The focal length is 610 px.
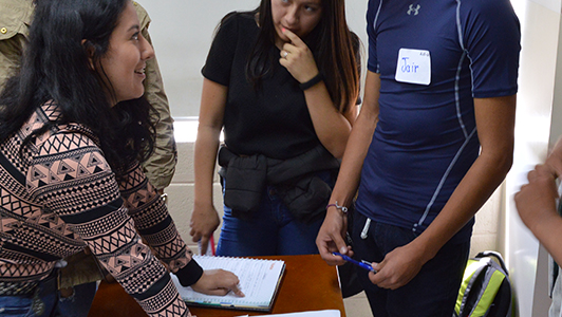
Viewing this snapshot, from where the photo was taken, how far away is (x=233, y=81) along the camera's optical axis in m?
1.75

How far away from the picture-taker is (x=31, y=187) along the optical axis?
1.08 m

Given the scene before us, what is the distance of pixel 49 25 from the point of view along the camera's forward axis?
3.69ft

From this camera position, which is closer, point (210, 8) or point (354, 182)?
point (354, 182)

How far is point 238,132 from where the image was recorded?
1.76m

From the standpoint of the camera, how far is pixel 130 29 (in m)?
1.16

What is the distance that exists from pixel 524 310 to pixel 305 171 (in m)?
1.10

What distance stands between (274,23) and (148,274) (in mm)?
851

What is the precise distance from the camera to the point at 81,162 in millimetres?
1059

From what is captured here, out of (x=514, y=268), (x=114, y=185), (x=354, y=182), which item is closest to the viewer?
(x=114, y=185)

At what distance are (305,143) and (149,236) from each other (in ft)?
1.83

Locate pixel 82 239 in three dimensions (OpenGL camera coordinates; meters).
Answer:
(-0.34, -0.14, -1.10)

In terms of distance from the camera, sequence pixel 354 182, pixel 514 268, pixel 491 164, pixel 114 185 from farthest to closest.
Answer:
1. pixel 514 268
2. pixel 354 182
3. pixel 491 164
4. pixel 114 185

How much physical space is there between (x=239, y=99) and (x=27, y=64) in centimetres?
68

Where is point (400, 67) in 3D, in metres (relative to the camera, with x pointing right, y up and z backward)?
(0.27, 0.21, -1.35)

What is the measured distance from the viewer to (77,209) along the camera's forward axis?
1.06 m

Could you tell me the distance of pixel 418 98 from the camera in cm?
135

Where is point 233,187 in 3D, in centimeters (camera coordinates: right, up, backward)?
(-13, -8, -171)

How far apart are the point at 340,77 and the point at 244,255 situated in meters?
0.58

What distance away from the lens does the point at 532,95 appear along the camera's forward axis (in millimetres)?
2127

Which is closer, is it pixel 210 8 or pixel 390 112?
pixel 390 112

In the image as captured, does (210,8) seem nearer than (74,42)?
No

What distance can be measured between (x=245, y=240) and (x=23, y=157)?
785mm
